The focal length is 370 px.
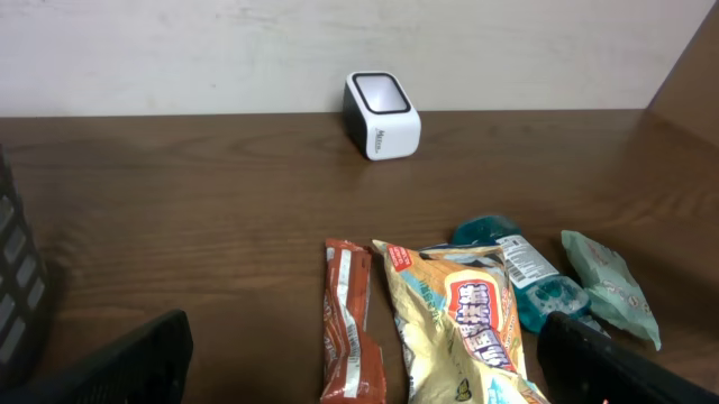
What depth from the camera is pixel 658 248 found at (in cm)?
47.5

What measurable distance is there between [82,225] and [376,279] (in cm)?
29.8

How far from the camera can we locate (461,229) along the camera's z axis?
39.6 cm

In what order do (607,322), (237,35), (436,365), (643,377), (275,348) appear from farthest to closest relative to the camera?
(237,35) > (607,322) > (275,348) > (436,365) > (643,377)

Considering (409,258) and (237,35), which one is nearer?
(409,258)

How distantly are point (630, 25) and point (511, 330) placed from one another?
75.7cm

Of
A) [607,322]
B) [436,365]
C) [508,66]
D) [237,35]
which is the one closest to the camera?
[436,365]

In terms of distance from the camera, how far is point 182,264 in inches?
13.45

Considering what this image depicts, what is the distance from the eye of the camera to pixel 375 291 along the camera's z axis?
13.96 inches

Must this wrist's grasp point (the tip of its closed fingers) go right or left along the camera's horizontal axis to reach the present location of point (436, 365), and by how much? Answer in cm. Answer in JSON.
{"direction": "right", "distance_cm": 5.6}

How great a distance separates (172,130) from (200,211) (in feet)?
0.605

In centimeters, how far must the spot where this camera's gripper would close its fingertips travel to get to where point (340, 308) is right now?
21.1

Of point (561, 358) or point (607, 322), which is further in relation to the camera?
point (607, 322)

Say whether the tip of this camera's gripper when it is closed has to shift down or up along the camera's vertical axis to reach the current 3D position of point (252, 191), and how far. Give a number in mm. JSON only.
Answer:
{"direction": "up", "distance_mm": 48}

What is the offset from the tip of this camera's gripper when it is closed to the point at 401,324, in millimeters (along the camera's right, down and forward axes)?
(34, 67, 206)

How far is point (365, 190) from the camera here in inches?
18.73

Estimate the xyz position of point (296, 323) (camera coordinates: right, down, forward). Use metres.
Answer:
(-0.057, 0.104, 0.312)

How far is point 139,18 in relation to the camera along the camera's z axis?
0.472 m

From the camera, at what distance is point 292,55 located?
56.0cm

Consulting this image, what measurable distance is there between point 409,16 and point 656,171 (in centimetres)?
52.3

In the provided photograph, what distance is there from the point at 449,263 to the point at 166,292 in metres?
0.247

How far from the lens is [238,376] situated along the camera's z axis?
0.271 metres

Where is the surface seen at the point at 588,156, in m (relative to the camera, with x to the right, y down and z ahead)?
(0.410, -0.084, 0.656)

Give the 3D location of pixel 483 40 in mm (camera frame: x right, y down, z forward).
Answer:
(215, -287, 642)

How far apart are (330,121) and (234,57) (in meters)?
0.174

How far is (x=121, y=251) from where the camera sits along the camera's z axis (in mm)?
341

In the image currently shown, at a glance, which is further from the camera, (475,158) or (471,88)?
(471,88)
